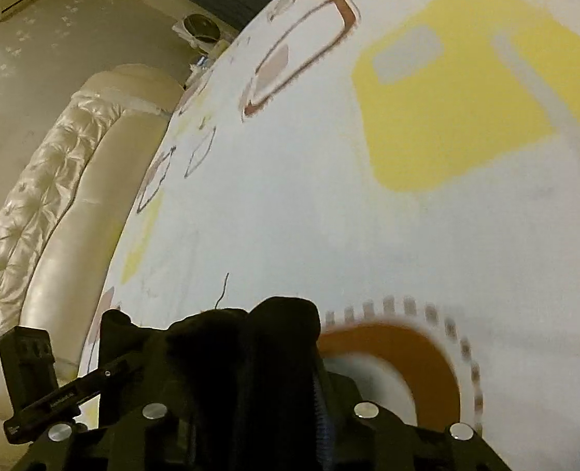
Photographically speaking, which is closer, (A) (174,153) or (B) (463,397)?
(B) (463,397)

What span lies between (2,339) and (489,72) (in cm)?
46.6

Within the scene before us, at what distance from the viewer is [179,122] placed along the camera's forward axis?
119.8 centimetres

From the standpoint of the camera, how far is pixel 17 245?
2.969 feet

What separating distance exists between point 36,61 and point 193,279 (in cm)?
228.5

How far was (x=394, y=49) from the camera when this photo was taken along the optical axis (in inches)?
9.61

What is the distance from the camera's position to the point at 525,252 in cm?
10.7

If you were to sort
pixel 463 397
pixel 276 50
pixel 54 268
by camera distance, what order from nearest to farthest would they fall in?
pixel 463 397, pixel 276 50, pixel 54 268

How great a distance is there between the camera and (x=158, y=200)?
0.779 meters

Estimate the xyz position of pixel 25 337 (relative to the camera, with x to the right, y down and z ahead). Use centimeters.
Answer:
(-28.1, 10.1, 24.0)

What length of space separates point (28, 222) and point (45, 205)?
10.1 cm

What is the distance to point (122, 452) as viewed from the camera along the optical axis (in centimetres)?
5.2

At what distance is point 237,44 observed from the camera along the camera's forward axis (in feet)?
3.572

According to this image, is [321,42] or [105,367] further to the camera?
[321,42]

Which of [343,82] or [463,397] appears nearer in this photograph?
[463,397]

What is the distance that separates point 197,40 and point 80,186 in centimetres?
173.2

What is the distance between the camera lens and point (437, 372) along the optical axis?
11.6cm

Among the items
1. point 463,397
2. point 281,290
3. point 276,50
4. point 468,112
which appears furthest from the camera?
point 276,50

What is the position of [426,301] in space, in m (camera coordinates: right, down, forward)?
(0.063, 0.029, 0.136)

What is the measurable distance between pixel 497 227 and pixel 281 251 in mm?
159

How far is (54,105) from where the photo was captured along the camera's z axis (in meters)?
1.431

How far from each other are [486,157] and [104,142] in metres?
1.522

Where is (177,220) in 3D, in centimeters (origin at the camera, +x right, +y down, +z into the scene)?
(-19.4, -2.8, 53.1)
